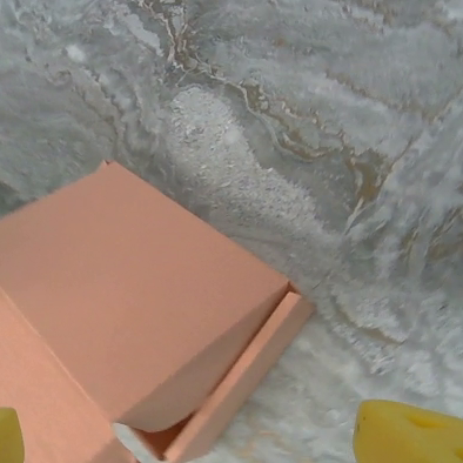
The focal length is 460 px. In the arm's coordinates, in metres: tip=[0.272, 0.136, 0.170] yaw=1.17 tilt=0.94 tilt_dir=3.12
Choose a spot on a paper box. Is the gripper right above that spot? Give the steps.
Paper box: pixel (109, 299)
Spot straight below the gripper: (336, 436)
Error right in the image ≈ -0.076 m
Error up in the image ≈ 0.059 m
Image right, in the arm's axes = (cos(yaw), sin(yaw)) = (cos(1.17), sin(1.17)) = (0.390, 0.921)
Image up, in the arm's axes = (-sin(yaw), cos(yaw)) = (-0.921, 0.390)
Move = error right * image right + error up * image up = -0.076 * (0.390, 0.921) + 0.059 * (-0.921, 0.390) = (-0.084, -0.047) m
Goal = tip + move = (0.272, 0.136) + (-0.084, -0.047) = (0.188, 0.089) m
Length of the move = sqrt((-0.084)^2 + (-0.047)^2) = 0.096 m
Lined up (within 0.02 m)? 0.096 >= 0.02, so no
